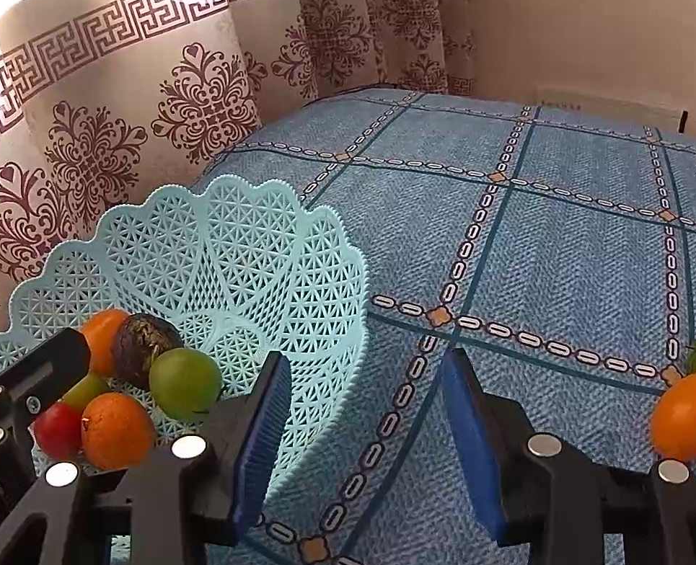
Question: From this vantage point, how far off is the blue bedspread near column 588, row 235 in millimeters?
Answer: The estimated depth of the blue bedspread near column 588, row 235 from the camera is 245 mm.

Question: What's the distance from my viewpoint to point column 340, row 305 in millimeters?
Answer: The camera sees point column 340, row 305 at a depth of 198 mm.

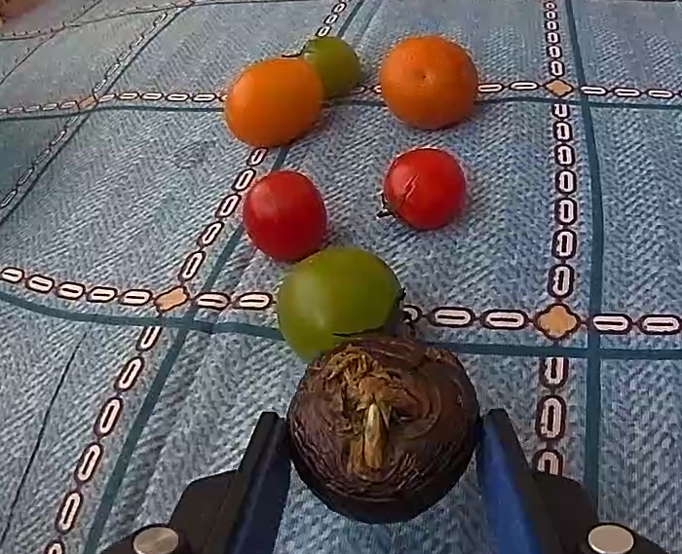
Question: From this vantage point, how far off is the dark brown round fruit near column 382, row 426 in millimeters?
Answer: The estimated depth of the dark brown round fruit near column 382, row 426 from the camera is 106 mm.

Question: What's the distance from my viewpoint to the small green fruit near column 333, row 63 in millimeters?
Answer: The camera sees the small green fruit near column 333, row 63 at a depth of 259 mm.

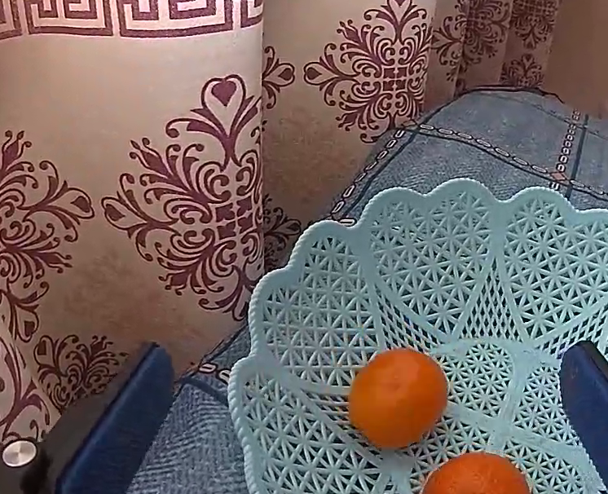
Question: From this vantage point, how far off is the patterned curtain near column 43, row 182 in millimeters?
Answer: The estimated depth of the patterned curtain near column 43, row 182 from the camera is 243 mm.

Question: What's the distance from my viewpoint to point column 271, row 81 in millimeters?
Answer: The camera sees point column 271, row 81 at a depth of 391 mm.

